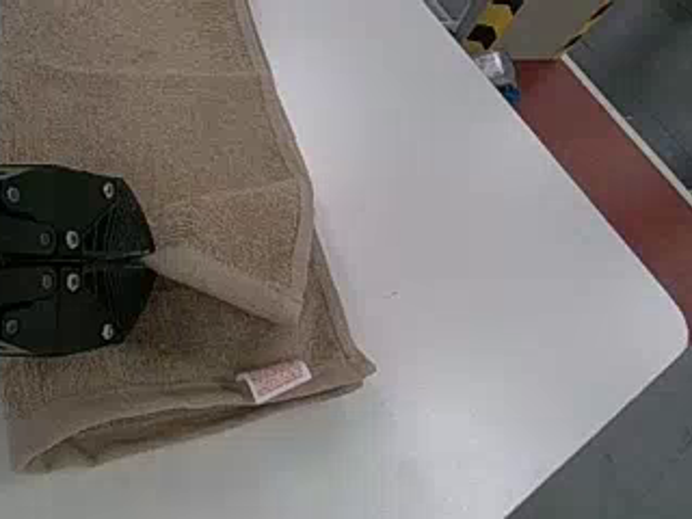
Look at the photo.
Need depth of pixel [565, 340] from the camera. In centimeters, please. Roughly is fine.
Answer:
35
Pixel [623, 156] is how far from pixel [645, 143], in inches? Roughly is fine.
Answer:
11
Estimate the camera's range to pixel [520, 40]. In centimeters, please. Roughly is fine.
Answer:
236
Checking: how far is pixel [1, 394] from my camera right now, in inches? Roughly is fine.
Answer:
7
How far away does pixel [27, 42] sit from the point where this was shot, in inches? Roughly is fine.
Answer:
11
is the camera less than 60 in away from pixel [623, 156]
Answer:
no
